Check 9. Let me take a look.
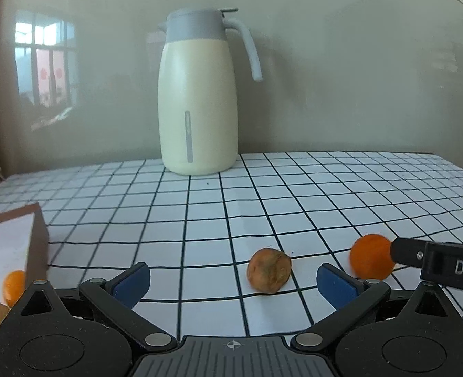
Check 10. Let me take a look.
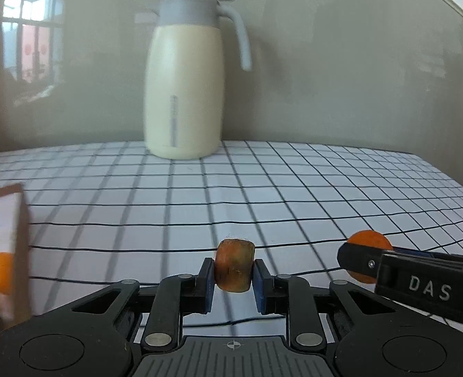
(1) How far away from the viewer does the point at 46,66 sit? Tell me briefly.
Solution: About 39.7 cm.
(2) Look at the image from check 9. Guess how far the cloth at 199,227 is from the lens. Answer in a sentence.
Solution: I'd estimate 27.7 cm.
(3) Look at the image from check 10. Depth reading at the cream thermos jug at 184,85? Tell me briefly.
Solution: About 35.5 cm.
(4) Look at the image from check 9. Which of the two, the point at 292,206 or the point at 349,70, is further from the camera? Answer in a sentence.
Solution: I'd go with the point at 349,70.
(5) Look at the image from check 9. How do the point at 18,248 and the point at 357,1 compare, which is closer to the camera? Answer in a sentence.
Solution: That would be the point at 18,248.
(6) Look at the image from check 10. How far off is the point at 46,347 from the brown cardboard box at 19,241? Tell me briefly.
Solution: About 17.3 cm, straight-line.
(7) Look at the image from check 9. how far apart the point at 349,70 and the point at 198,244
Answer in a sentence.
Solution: That's roughly 49.9 cm.
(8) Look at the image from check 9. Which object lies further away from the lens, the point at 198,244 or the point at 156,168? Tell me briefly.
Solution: Farther: the point at 156,168
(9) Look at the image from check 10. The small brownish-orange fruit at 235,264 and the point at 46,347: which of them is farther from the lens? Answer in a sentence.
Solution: I'd go with the small brownish-orange fruit at 235,264.
